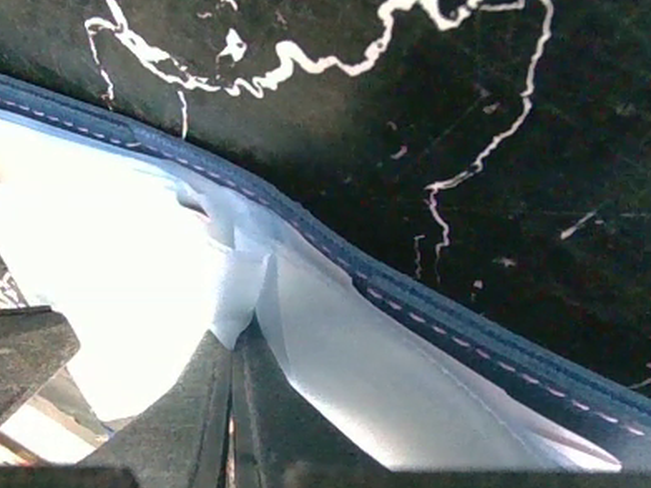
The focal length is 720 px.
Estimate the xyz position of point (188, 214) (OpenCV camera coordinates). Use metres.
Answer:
(-0.022, -0.005, 0.112)

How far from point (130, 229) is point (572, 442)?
0.248 ft

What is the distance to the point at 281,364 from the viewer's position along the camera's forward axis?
0.12m

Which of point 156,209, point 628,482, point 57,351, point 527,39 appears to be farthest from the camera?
point 57,351

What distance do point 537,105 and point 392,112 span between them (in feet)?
0.05

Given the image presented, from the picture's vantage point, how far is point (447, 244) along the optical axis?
9.7cm

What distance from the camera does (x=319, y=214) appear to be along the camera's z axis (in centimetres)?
10.5

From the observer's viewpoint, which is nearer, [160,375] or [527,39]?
[527,39]

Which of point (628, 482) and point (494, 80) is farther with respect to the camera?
point (494, 80)

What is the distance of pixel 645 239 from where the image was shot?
3.18 inches

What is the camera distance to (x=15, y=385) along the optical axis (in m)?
0.13

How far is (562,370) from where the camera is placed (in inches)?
3.67

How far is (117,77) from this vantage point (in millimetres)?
101

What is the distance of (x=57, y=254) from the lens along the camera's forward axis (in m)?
0.14

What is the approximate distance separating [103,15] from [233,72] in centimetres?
2.0

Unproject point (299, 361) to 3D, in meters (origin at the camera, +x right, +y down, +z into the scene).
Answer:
(-0.005, 0.019, 0.120)

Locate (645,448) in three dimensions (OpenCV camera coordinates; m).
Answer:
(0.039, 0.025, 0.093)

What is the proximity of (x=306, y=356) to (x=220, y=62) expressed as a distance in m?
0.05

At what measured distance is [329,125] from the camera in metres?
0.09

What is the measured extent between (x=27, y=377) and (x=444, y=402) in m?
0.08

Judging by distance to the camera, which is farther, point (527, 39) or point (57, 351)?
point (57, 351)

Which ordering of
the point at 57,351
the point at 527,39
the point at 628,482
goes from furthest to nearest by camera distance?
1. the point at 57,351
2. the point at 527,39
3. the point at 628,482

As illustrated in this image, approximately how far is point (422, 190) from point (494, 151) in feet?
0.04
